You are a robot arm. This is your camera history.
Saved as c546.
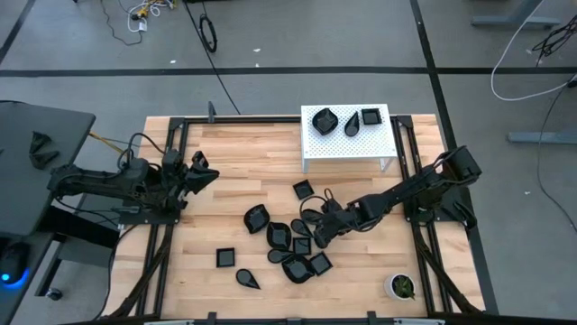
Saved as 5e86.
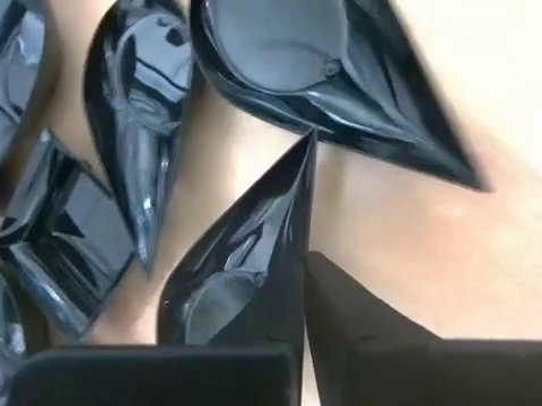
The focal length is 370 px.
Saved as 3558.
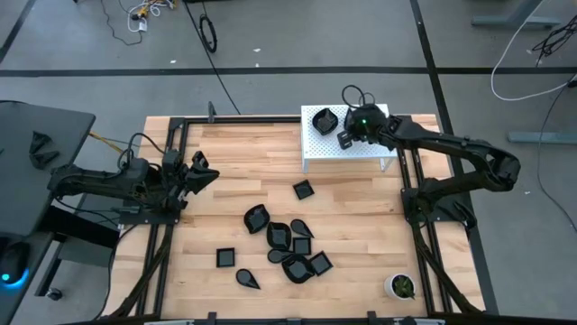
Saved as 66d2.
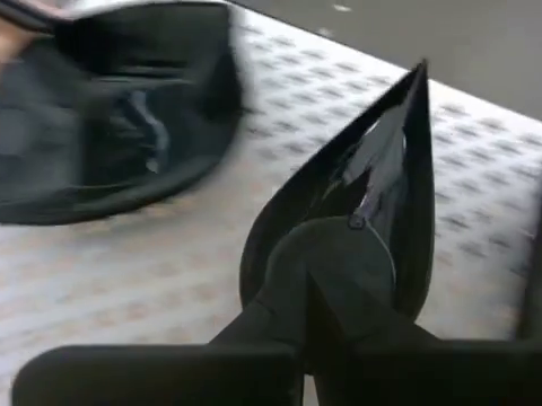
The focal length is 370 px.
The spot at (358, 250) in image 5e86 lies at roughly 4 inches from the camera.
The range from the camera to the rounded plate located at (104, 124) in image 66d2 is 5 inches.
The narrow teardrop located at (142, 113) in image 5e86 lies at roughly 5 inches from the camera.
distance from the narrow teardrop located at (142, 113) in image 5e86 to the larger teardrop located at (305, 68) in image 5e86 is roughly 2 inches
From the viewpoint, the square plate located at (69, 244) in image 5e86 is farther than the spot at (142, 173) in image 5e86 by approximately 1 inch.
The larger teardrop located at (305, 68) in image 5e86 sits 4 inches from the camera.
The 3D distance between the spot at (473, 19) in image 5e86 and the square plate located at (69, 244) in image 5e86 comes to 6 inches.
